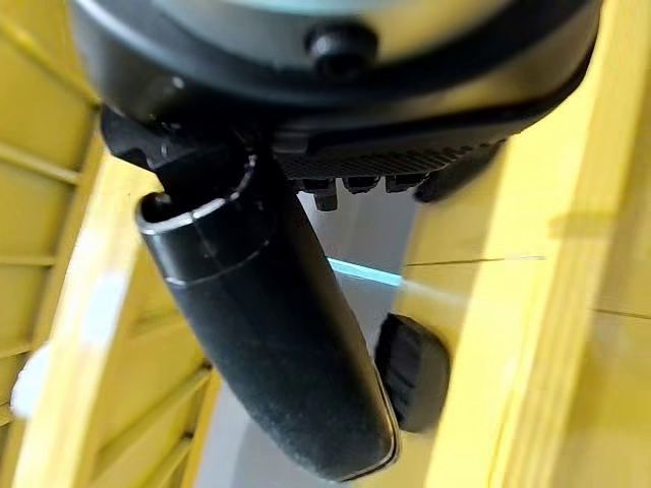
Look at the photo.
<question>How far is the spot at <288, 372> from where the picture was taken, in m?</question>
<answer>0.070</answer>
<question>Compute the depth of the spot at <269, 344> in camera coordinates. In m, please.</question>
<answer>0.066</answer>
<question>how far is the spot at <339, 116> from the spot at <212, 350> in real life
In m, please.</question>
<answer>0.055</answer>
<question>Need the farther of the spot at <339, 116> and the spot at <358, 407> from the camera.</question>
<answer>spot at <358, 407></answer>
